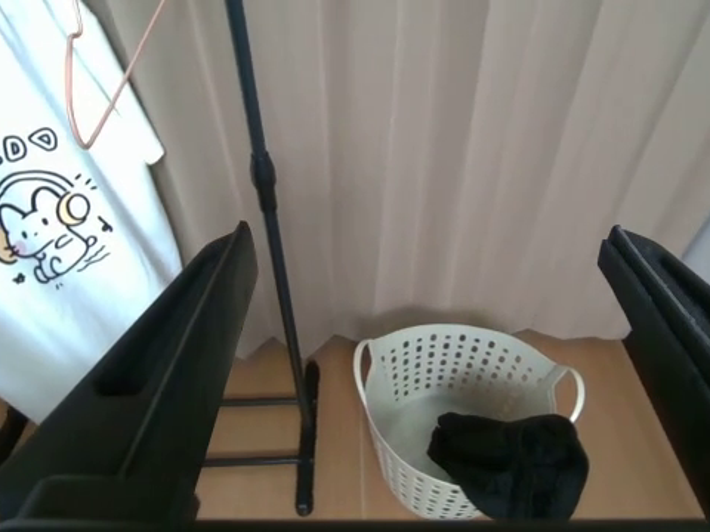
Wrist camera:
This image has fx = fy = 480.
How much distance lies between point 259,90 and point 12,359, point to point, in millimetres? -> 591 millimetres.
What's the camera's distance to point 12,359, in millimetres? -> 785 millimetres.
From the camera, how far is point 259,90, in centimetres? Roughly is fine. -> 84 centimetres.
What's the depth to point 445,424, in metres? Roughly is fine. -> 1.20 metres.
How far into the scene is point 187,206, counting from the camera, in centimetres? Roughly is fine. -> 101 centimetres.
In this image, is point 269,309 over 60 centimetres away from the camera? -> Yes.
